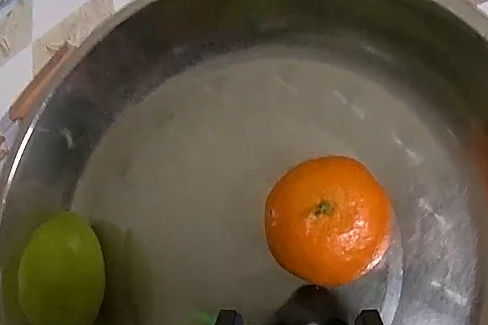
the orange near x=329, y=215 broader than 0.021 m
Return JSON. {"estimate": true}
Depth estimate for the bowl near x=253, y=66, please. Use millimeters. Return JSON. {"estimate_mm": 169}
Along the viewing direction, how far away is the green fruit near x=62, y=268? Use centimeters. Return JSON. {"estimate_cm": 14.5}
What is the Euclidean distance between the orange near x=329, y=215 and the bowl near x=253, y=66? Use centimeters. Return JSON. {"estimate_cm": 8.6}
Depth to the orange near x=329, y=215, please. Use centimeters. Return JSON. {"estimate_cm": 11.7}
